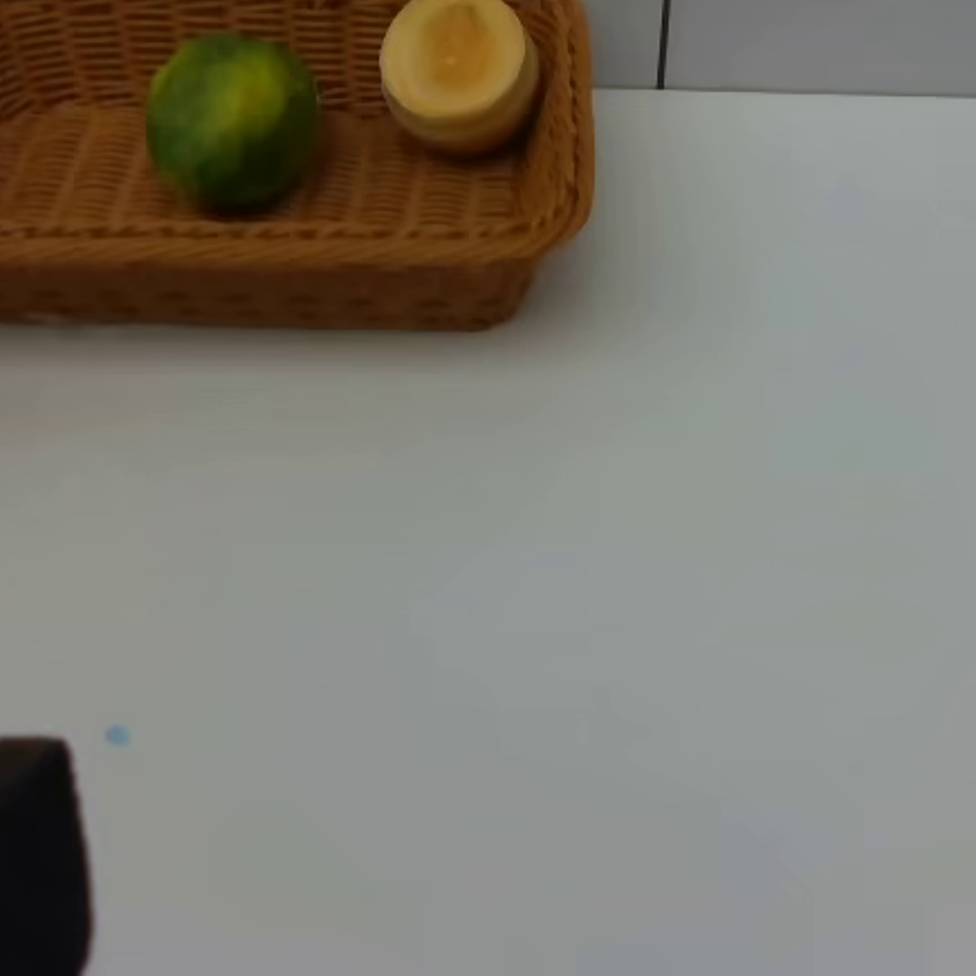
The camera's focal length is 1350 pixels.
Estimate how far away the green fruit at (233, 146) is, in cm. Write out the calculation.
Physical size ≈ 7.1 cm
Opposite edges: (233, 34), (233, 209)
Size in pixels = 209 - 34 = 175 px
Depth = focal length · physical size / size in pixels = 1350 · 7.1 / 175 = 54.8 cm
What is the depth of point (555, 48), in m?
0.584
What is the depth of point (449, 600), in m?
0.448
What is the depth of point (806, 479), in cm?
48.6
